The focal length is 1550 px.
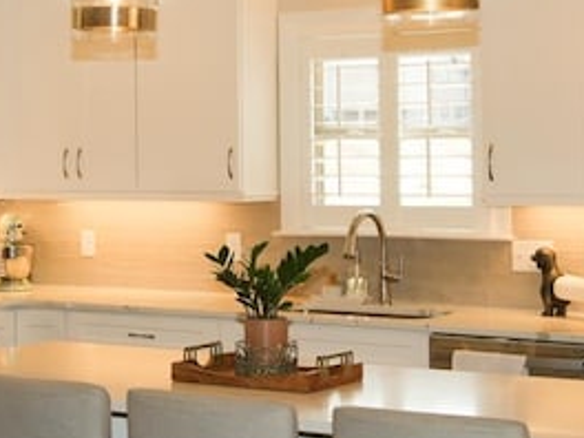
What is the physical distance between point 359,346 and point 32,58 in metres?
2.11

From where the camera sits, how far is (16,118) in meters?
6.91

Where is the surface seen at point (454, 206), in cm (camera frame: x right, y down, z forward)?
(63, -5, 613)

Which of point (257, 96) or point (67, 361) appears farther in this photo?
point (257, 96)

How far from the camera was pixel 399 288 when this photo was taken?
6.40 meters

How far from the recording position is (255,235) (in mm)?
6740

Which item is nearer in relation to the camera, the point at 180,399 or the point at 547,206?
the point at 180,399

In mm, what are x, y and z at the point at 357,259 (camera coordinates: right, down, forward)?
(262, 164, 6348)

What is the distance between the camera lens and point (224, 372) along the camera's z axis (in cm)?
403

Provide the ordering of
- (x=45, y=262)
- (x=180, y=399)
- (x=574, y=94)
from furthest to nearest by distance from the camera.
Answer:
(x=45, y=262)
(x=574, y=94)
(x=180, y=399)

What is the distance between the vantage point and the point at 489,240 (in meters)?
6.11

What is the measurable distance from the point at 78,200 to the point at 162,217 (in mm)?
392

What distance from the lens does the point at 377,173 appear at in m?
6.35

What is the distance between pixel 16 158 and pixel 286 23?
138cm

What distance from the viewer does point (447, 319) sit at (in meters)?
5.74

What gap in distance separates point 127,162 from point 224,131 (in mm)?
511

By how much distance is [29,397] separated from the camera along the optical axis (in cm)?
358

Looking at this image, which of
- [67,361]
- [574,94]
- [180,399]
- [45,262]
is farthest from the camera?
[45,262]

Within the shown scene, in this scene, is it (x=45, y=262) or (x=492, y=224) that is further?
(x=45, y=262)

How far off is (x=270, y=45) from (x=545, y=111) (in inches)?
53.0

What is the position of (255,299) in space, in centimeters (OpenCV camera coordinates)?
(-10, 21, 406)

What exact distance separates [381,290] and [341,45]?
1.03 meters

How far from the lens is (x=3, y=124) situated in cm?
691
